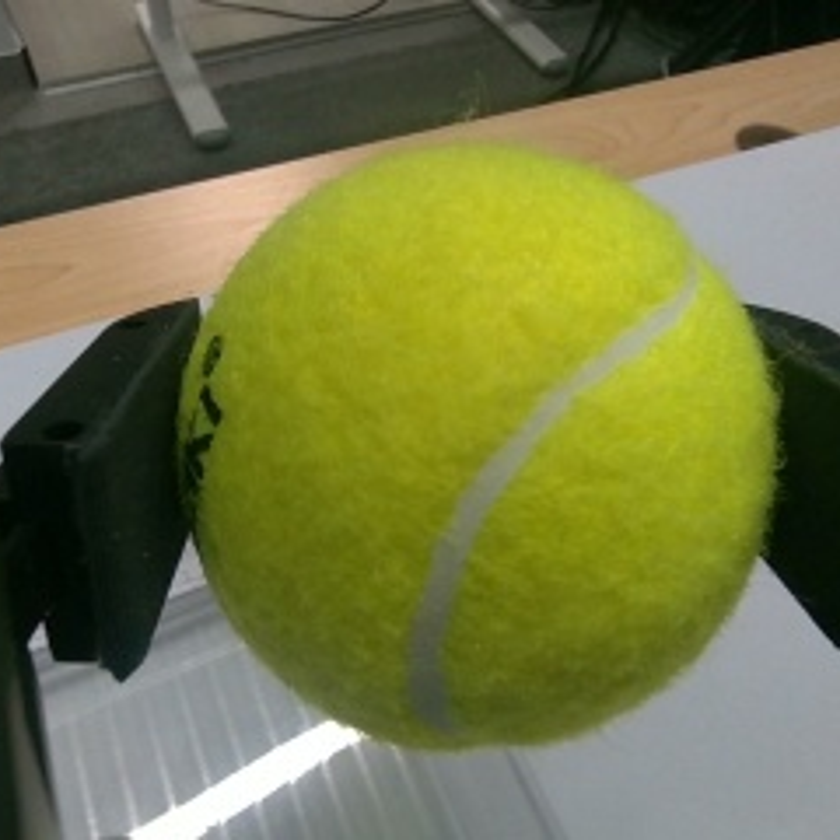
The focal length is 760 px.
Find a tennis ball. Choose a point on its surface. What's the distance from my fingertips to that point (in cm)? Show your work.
Where the fingertips would meet: at (443, 387), depth ≈ 10.8 cm
Tennis ball: at (477, 411), depth ≈ 5.5 cm
Forward = object depth - fingertip depth = 5.5 - 10.8 = -5.3 cm
Right of the fingertips ≈ 0.0 cm
Down from the fingertips ≈ 0.4 cm
Distance = sqrt(forward^2 + right^2 + down^2) = sqrt((-5.3)^2 + 0.0^2 + 0.4^2) = 5.3 cm
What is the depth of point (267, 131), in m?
1.544
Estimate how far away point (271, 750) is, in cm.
21.6
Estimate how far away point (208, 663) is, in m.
0.229
